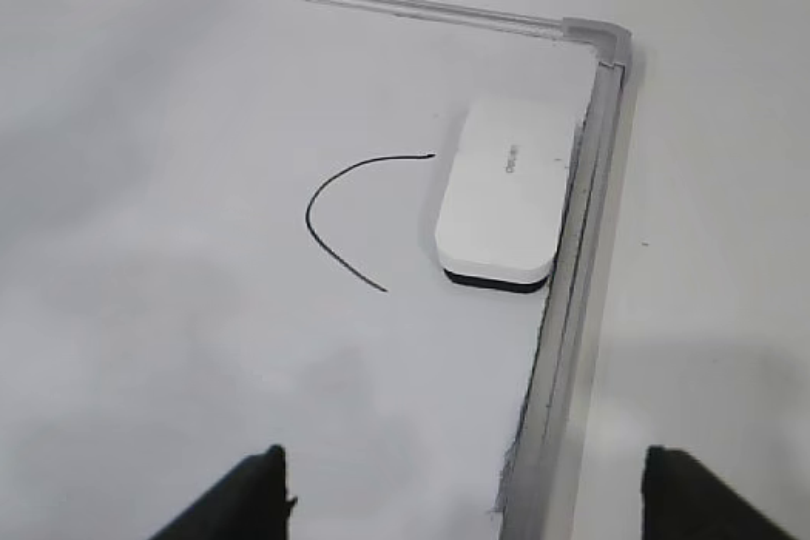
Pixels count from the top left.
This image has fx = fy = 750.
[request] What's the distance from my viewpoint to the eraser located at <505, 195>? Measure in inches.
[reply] 15 in, roughly.
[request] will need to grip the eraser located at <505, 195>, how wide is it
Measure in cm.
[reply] My estimate is 6 cm.
